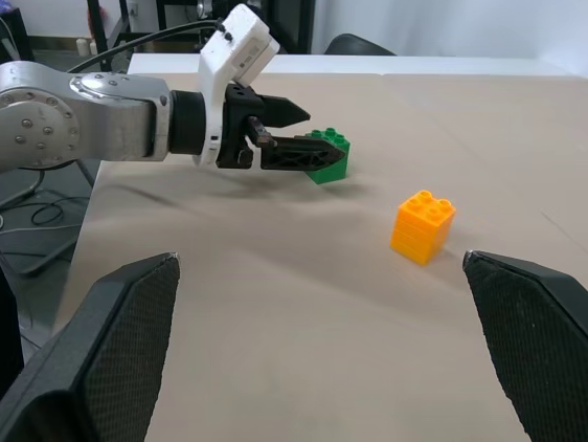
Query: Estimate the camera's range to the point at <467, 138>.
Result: approx. 48.4 cm
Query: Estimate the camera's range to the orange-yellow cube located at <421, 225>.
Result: approx. 28.8 cm
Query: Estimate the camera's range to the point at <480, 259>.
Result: approx. 9.6 cm
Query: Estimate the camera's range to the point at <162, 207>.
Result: approx. 32.6 cm
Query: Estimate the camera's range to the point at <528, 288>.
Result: approx. 7.8 cm
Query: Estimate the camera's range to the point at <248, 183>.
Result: approx. 36.5 cm
